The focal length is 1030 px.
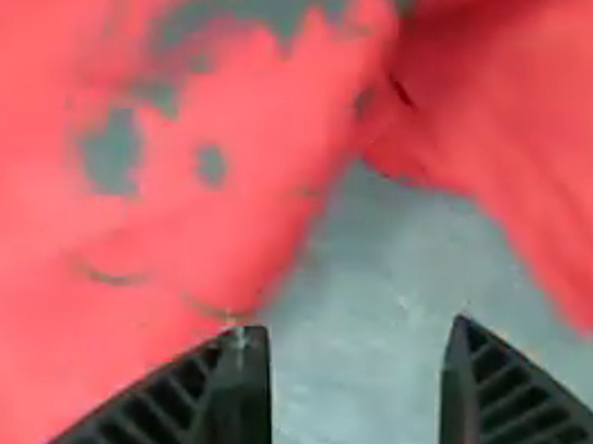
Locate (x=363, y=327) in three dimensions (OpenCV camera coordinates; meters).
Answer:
(0.019, 0.030, 0.299)

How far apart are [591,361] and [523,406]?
7.10 inches

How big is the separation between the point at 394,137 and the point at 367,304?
0.049m

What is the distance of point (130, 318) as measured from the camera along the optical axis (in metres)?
0.272

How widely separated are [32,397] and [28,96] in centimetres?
8.2

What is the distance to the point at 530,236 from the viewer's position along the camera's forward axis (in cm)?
28.2

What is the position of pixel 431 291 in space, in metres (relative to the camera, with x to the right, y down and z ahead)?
(0.039, 0.020, 0.297)

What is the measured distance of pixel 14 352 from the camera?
0.934 ft

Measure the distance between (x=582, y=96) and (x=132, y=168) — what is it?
12.4 cm

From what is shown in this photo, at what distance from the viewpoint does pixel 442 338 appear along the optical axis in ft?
0.961

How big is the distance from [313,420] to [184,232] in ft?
0.234

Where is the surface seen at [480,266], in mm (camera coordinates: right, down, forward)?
(53, 13, 295)

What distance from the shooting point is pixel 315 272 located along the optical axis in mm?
303

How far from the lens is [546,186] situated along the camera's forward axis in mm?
282

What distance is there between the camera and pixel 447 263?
0.298 meters

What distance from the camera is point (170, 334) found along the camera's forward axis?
0.268m

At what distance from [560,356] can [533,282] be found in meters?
0.022

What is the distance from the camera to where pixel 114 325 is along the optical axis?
274 millimetres
